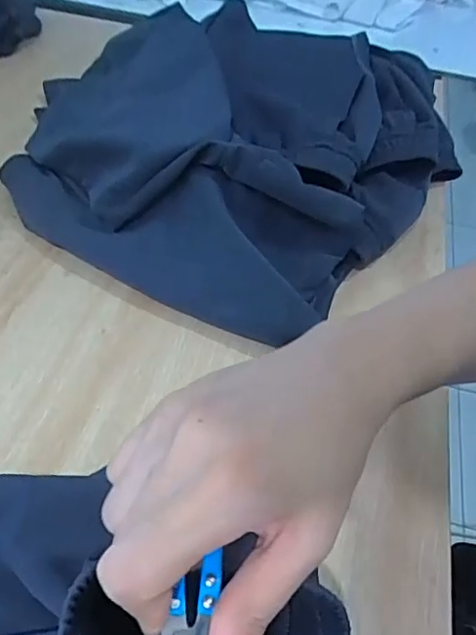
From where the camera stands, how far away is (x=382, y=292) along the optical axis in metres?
0.531

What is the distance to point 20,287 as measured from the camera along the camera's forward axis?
490mm

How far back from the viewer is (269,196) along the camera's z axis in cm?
49.4

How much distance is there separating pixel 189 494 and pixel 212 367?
280 millimetres

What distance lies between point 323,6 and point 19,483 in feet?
3.341

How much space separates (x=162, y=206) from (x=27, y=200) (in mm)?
152

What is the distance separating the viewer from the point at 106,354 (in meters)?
0.449

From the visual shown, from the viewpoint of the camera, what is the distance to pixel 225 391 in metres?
0.205

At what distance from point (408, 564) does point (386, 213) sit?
1.038 feet

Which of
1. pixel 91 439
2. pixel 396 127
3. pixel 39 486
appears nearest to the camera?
pixel 39 486

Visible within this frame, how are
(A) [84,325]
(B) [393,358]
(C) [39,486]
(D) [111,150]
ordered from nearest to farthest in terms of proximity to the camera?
(B) [393,358] < (C) [39,486] < (A) [84,325] < (D) [111,150]

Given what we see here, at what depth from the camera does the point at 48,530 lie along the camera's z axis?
30.4cm

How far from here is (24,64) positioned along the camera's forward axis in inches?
32.27

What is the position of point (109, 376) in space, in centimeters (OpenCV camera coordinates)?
(-9.9, 4.5, 43.4)

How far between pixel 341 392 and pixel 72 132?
458 millimetres

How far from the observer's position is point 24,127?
26.53 inches

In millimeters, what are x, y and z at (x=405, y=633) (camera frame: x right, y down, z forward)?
(95, 179, 317)

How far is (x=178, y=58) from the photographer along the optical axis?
0.597 meters

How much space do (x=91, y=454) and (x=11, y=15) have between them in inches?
27.41

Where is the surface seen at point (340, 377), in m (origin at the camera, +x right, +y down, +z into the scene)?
(0.039, 0.023, 0.214)

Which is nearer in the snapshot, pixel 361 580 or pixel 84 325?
pixel 361 580

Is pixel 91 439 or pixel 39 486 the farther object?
pixel 91 439
